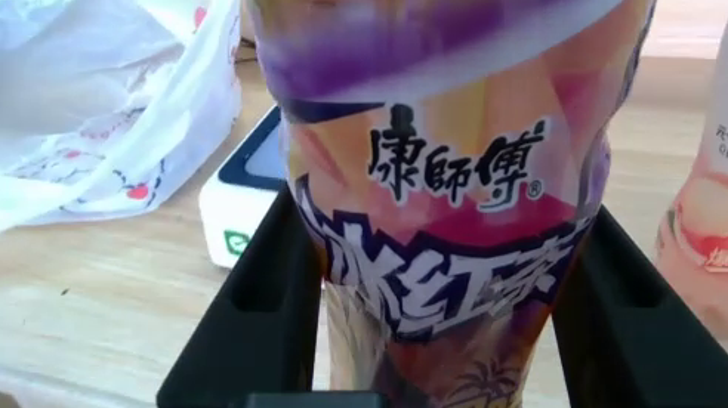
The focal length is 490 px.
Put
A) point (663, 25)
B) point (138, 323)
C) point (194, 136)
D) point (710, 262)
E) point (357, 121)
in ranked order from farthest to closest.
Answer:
point (663, 25)
point (194, 136)
point (138, 323)
point (710, 262)
point (357, 121)

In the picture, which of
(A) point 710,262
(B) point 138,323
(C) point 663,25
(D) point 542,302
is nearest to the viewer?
(D) point 542,302

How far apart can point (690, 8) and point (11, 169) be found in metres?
0.697

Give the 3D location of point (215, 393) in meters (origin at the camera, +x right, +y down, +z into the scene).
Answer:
(-0.020, 0.026, 0.069)

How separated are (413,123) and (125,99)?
592mm

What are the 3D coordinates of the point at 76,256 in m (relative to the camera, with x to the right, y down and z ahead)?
(-0.210, 0.038, 0.368)

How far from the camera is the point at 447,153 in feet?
0.218

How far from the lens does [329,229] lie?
0.083 metres

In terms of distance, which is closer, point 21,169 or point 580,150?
point 580,150

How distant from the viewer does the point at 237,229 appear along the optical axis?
0.947 feet

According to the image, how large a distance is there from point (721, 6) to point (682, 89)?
109mm

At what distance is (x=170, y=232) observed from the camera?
37.5 centimetres

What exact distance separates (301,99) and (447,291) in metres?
0.040

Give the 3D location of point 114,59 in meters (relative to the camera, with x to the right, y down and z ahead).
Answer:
(-0.295, -0.172, 0.583)

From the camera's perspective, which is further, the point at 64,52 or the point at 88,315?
the point at 64,52

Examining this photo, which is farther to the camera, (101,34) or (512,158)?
(101,34)

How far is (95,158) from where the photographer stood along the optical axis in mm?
476

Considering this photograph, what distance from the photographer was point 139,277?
34.4cm

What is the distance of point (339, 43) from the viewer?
0.061 m

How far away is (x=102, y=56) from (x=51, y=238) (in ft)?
0.928

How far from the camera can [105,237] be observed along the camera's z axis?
37.9 cm

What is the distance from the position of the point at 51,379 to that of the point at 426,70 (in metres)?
0.318

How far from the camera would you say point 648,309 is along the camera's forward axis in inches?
3.02
